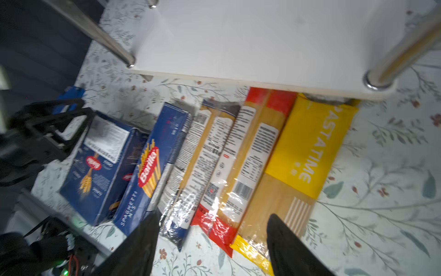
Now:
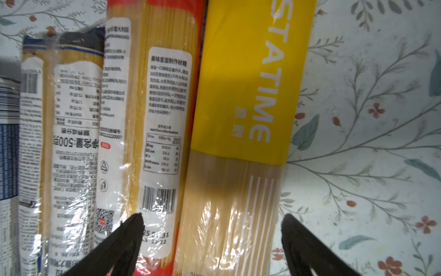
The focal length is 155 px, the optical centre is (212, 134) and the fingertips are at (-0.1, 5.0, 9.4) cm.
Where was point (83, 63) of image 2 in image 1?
[227, 119]
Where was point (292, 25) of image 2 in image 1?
[333, 133]
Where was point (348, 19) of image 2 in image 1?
[370, 137]
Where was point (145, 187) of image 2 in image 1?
[238, 182]
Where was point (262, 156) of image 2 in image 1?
[303, 189]
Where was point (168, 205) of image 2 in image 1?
[246, 195]
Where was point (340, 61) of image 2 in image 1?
[362, 157]
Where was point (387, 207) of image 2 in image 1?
[384, 258]
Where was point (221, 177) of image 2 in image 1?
[278, 192]
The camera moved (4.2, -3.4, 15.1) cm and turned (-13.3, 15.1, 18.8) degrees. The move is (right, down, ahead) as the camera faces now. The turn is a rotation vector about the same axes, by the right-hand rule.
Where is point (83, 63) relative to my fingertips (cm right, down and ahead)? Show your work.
In image 1: (227, 119)
Lens distortion: small
Without the rotation = (227, 119) rotated by (13.3, -15.1, -18.8) degrees = (174, 84)
Shift in x = 174 - 83 = 91 px
Pixels from centre = 174 - 212 = -38 px
Depth = (focal length * move right - pixels from centre * move ahead) / shift = (155 * 4.2 - (-38) * 15.1) / 91 = (651 - (-573.8)) / 91 = 1224.8 / 91 = 13.5 cm
Right of the camera ≈ -11.3 cm
Down from the camera ≈ -5.8 cm
From the fingertips = (right, down, depth) - fingertips = (-11.3, -5.8, 13.5) - (-0.1, 5.0, 9.4) = (-11.2, -10.8, 4.1) cm
Would the fingertips close on that exact spot? no
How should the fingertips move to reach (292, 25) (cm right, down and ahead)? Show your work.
In image 1: (333, 133)
Lens distortion: small, but non-square pixels can throw off triangulation
Depth by eye ≈ 11.2 cm
Right of the camera ≈ 5.8 cm
Down from the camera ≈ -7.4 cm
From the fingertips = (right, down, depth) - fingertips = (5.8, -7.4, 11.2) - (-0.1, 5.0, 9.4) = (5.9, -12.4, 1.8) cm
Would the fingertips close on that exact spot? no
